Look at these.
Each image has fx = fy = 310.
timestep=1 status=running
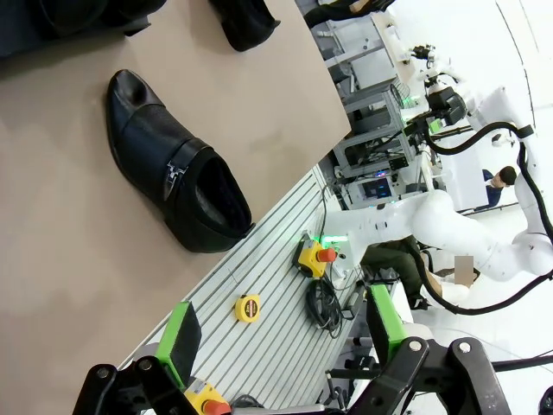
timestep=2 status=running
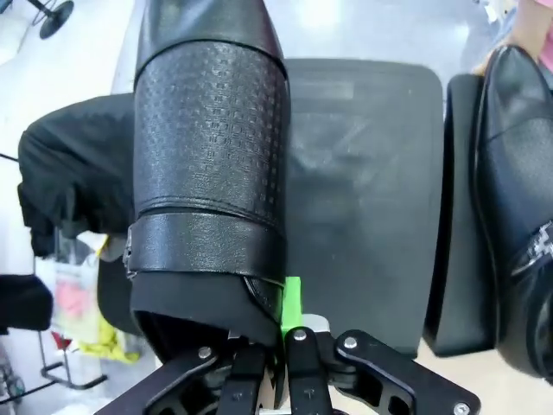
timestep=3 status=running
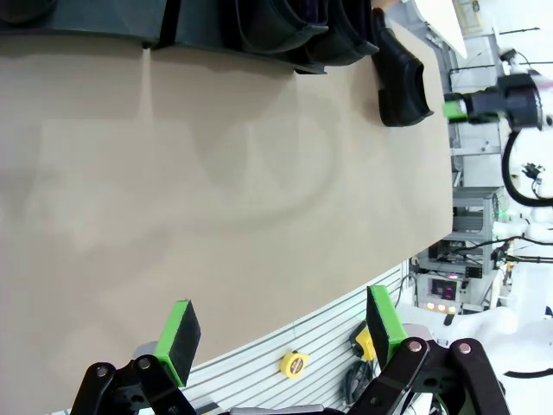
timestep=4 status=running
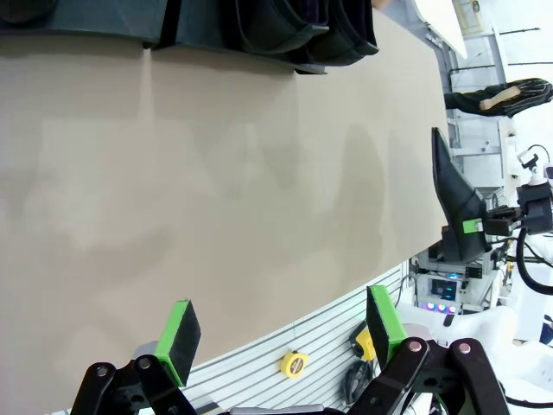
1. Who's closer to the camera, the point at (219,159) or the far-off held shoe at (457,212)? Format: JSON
{"value": "point at (219,159)"}
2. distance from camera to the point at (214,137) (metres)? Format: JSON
{"value_m": 0.36}
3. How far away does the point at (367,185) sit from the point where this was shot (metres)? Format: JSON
{"value_m": 0.57}
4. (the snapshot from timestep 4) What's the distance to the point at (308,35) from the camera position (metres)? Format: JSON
{"value_m": 0.25}
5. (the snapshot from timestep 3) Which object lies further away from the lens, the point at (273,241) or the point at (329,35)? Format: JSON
{"value": "point at (273,241)"}
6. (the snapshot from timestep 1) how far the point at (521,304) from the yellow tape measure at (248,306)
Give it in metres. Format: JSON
{"value_m": 2.76}
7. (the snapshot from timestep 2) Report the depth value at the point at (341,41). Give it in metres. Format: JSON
{"value_m": 1.22}
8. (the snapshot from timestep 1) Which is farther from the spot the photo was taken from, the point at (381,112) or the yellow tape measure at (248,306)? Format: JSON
{"value": "point at (381,112)"}
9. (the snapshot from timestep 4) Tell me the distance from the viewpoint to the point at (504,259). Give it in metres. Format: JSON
{"value_m": 2.50}
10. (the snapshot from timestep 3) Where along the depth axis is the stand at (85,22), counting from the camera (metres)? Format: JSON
{"value_m": 0.20}
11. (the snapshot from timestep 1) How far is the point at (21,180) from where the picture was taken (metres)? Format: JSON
{"value_m": 0.26}
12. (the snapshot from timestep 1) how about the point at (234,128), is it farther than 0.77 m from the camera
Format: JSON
{"value": false}
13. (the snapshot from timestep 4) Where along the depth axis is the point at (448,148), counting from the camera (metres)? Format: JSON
{"value_m": 0.51}
